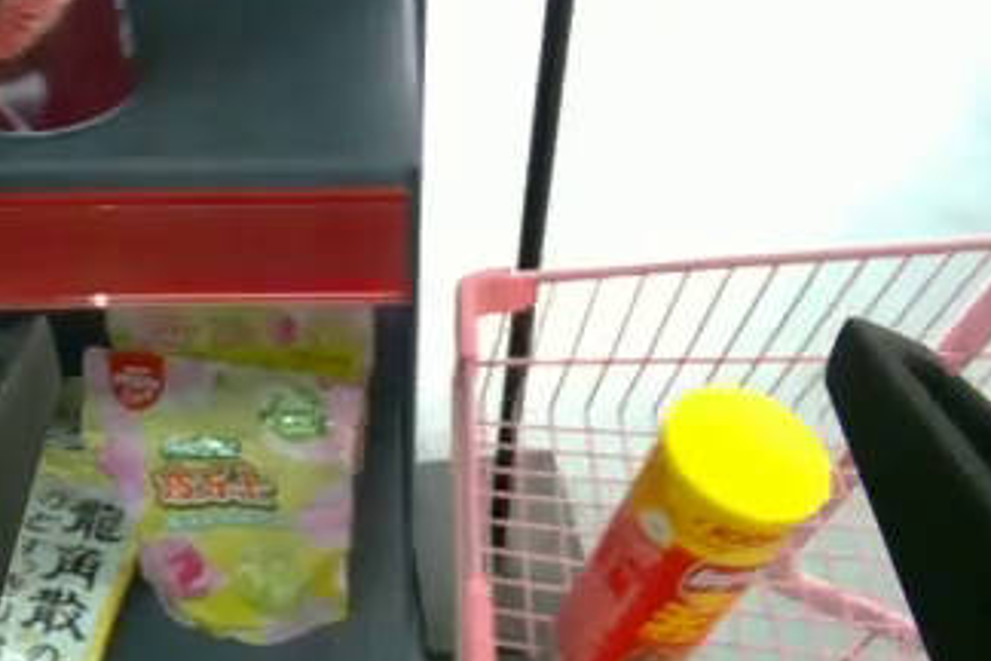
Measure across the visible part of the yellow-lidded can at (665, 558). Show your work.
True span: about 6.3 cm
Edge pixels: (615, 515), (727, 611)
Span in pixels = sqrt((727 - 615)^2 + (611 - 515)^2) = 148 px
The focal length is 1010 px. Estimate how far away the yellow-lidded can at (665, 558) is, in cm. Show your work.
Distance = focal length * true span / span in pixels = 1010 * 6.3 / 148 = 43.0 cm
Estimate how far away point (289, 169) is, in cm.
34.0
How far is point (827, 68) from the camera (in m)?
2.200
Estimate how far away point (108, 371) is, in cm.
61.0
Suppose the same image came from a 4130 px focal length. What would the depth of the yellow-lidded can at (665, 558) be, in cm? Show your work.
Distance = focal length * true span / span in pixels = 4130 * 6.3 / 148 = 175.8 cm
